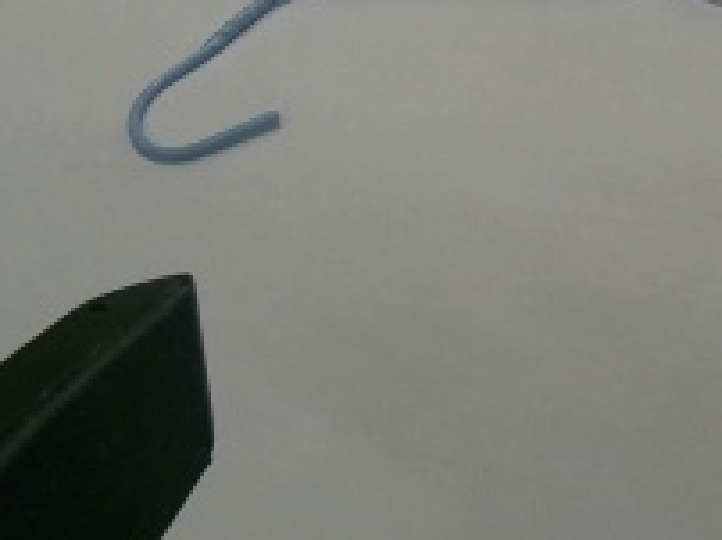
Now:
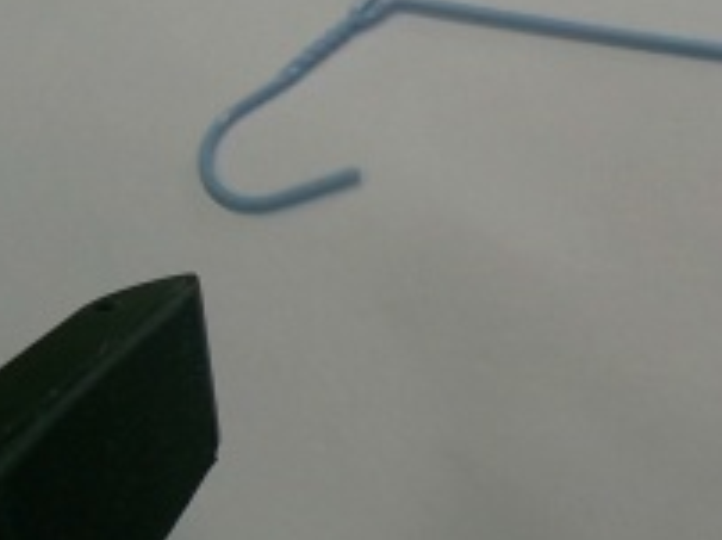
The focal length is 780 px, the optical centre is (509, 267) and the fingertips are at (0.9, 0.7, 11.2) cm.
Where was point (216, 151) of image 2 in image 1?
[144, 115]
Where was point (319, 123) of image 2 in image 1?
[241, 82]
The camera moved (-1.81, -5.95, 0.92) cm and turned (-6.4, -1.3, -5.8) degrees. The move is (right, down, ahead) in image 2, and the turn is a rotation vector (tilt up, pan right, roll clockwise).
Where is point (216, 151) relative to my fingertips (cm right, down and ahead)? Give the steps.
Same point in image 1: (144, 115)
Lens distortion: small
With the camera's turn undone = (144, 115) rotated by (6.4, 1.3, 5.8) degrees = (176, -12)
Disparity in y = -12 - 151 = -163 px
Pixels from centre = -12 - 267 = -279 px
Depth = (focal length * move down - pixels from centre * move ahead) / disparity = (780 * (-5.95) - (-279) * 0.92) / (-163) = (-4641 - (-256.68)) / (-163) = -4384.32 / (-163) = 26.9 cm
Right of the camera = (x - centre x) * depth / focal length = (216 - 509) * 26.9 / 780 = -10.1 cm
Down from the camera = (y - centre y) * depth / focal length = (151 - 267) * 26.9 / 780 = -4.0 cm
Offset = (right, down, depth) - fingertips = (-10.1, -4.0, 26.9) - (0.9, 0.7, 11.2) = (-11.0, -4.7, 15.7) cm
Between the fingers? no
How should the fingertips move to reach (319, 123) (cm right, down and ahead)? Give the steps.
Same point in image 1: (241, 82)
Lens distortion: small
With the camera's turn undone = (241, 82) rotated by (6.4, 1.3, 5.8) degrees = (277, -37)
Disparity in y = -37 - 123 = -160 px
Pixels from centre = -37 - 267 = -304 px
Depth = (focal length * move down - pixels from centre * move ahead) / disparity = (780 * (-5.95) - (-304) * 0.92) / (-160) = (-4641 - (-279.68)) / (-160) = -4361.32 / (-160) = 27.3 cm
Right of the camera = (x - centre x) * depth / focal length = (319 - 509) * 27.3 / 780 = -6.7 cm
Down from the camera = (y - centre y) * depth / focal length = (123 - 267) * 27.3 / 780 = -5.0 cm
Offset = (right, down, depth) - fingertips = (-6.7, -5.0, 27.3) - (0.9, 0.7, 11.2) = (-7.6, -5.7, 16.1) cm
Between the fingers? no
